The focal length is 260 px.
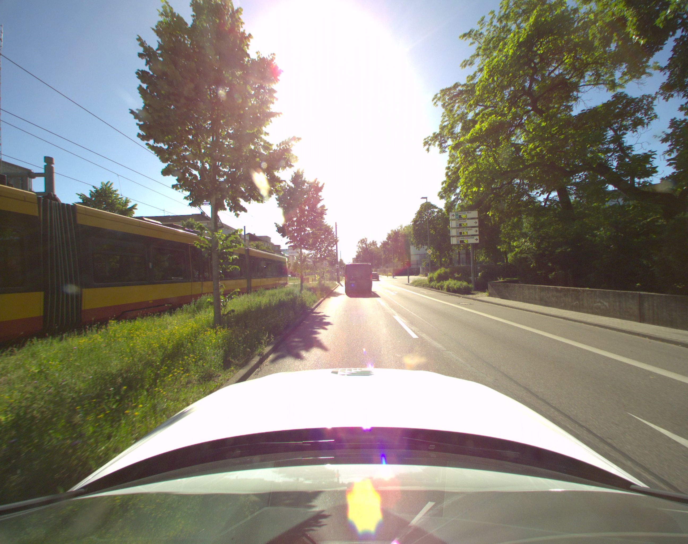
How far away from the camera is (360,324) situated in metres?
7.42

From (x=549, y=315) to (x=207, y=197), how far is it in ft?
34.3

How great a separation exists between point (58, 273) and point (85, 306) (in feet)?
3.19

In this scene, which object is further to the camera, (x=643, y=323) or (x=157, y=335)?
(x=643, y=323)

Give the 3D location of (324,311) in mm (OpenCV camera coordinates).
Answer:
(-966, 1574, 10120)

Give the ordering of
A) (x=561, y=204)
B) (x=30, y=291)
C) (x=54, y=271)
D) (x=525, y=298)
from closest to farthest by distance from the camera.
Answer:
(x=30, y=291) → (x=54, y=271) → (x=525, y=298) → (x=561, y=204)

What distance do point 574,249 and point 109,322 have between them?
16178 mm

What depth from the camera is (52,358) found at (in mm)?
4349

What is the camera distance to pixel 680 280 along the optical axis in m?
6.91

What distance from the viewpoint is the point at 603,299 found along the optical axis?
24.9 ft

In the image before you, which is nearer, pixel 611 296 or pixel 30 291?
pixel 30 291

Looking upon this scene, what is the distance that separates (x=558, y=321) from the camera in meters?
7.36

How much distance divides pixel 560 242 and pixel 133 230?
16.5 meters

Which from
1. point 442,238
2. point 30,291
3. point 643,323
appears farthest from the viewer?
point 442,238

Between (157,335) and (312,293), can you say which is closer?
(157,335)

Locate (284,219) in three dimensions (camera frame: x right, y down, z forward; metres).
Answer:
(-3.86, -3.03, 15.51)

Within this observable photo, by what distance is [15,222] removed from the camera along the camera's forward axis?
17.1 ft

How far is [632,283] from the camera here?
10695 millimetres

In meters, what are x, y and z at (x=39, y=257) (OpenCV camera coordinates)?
(-6.66, -0.28, 5.54)

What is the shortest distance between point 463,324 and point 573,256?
7360 mm

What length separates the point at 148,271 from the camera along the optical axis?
8.91m

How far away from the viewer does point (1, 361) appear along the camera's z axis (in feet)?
14.0

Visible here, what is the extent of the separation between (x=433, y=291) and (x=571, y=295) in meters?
10.7
